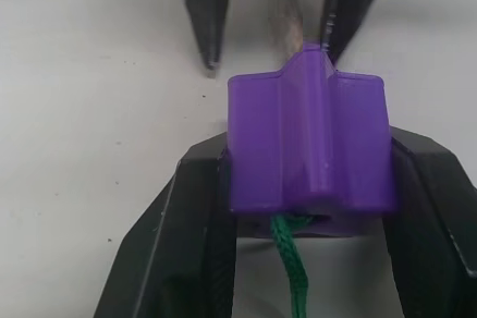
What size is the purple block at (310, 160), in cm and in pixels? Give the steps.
Actual span ≈ 3.5 cm
Opposite edges: (305, 46), (314, 232)
Span in pixels = √((314 − 305)² + (232 − 46)²) = 186 px
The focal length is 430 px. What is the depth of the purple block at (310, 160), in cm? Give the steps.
Distance from the camera = focal length × actual span ÷ span in pixels = 430 × 3.5 ÷ 186 = 8.1 cm
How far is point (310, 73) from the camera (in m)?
0.079
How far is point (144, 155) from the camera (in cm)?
9.8
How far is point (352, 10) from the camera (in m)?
0.100
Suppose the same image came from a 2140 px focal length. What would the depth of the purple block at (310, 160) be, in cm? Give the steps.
Distance from the camera = focal length × actual span ÷ span in pixels = 2140 × 3.5 ÷ 186 = 40.3 cm
